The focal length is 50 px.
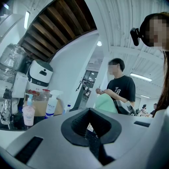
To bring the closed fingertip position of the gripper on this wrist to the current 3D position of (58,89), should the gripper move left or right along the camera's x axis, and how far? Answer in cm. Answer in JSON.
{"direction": "left", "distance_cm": 57.6}

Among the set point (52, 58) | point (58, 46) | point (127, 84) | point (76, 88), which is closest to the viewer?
point (127, 84)

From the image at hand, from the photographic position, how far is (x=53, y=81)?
1190mm

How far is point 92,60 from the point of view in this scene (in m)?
4.619

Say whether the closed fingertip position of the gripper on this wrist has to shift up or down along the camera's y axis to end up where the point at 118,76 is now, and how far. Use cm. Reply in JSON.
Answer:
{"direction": "up", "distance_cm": 17.6}

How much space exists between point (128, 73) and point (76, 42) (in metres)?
3.030

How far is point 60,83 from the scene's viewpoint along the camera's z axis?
40.28 inches

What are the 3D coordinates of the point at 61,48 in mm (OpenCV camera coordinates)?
(-794, -1216, 1400)

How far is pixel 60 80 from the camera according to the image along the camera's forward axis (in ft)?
3.449

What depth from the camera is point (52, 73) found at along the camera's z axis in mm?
1142

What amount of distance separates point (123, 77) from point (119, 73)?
9.3 centimetres

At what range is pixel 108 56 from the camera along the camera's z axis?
1623mm

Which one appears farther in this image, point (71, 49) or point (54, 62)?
point (54, 62)

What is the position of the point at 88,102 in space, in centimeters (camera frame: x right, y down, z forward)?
(12.3, 56.9, 148.7)

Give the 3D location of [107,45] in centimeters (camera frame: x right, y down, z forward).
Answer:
(68.7, -120.3, 120.6)

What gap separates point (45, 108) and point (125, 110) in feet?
2.547

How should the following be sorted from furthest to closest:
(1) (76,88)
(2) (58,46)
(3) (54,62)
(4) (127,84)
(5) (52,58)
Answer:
(5) (52,58), (3) (54,62), (2) (58,46), (1) (76,88), (4) (127,84)

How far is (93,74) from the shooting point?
5429 mm

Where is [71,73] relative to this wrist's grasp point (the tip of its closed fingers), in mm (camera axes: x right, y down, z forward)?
(-275, -264, 852)

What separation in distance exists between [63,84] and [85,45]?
3.639 feet

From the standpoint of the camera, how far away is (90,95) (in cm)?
153.2

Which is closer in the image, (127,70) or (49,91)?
(49,91)

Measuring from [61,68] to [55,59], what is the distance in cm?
83.0

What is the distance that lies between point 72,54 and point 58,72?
0.607m

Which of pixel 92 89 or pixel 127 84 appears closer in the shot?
pixel 127 84

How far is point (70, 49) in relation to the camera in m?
1.348

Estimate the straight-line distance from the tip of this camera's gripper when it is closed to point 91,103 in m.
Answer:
1.448
